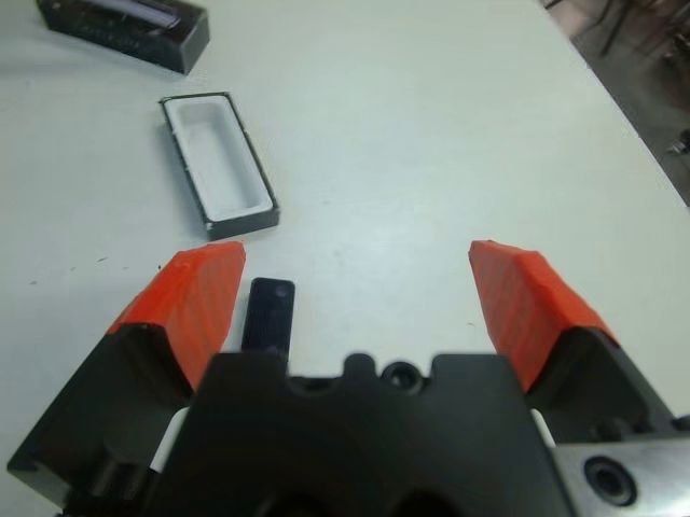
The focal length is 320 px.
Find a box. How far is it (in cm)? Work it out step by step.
Position in the image: (218, 163)
Edge pixels: (197, 93), (247, 231)
Apparent span = √((247 − 197)² + (231 − 93)²) = 147 px
Actual span ≈ 10.8 cm
Depth = focal length × actual span ÷ apparent span = 320 × 10.8 ÷ 147 = 23.5 cm
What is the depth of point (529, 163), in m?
0.36
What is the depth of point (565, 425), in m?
0.08
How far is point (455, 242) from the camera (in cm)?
28.5
